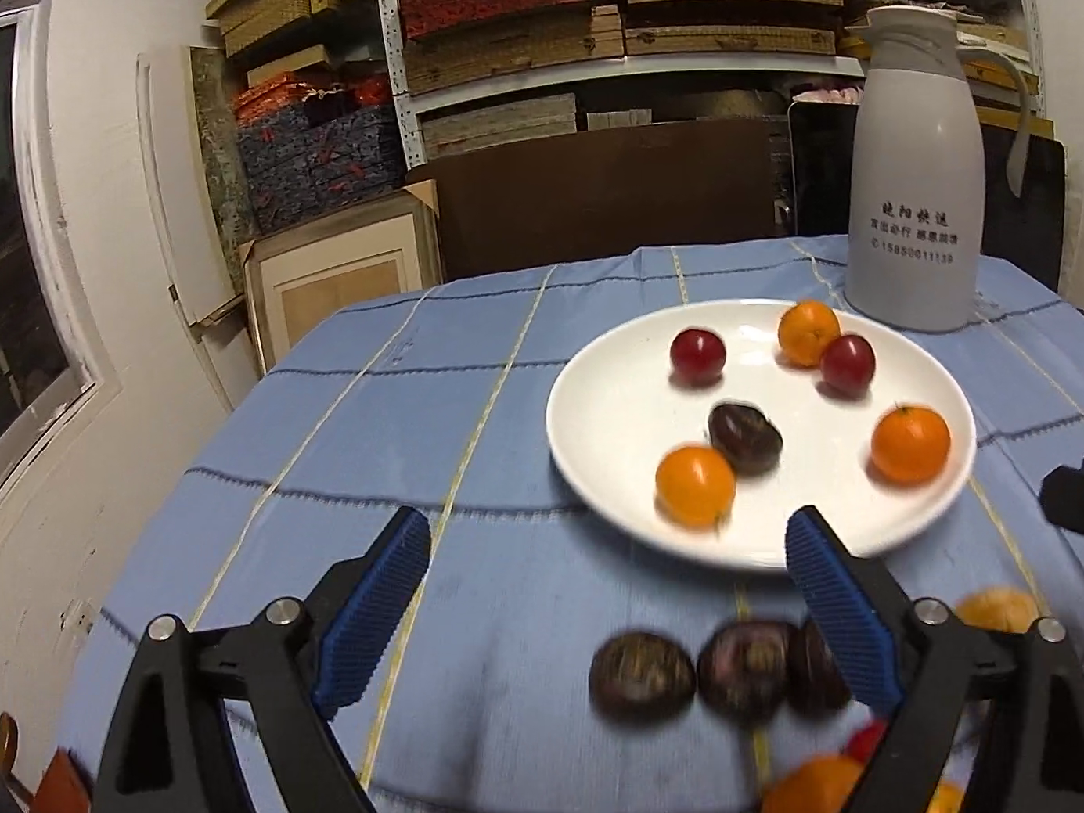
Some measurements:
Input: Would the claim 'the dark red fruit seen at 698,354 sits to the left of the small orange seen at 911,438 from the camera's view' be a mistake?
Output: No
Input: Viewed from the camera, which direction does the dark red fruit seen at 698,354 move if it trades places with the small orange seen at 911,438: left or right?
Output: Right
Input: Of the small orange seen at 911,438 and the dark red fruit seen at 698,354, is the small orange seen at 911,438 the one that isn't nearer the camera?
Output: No
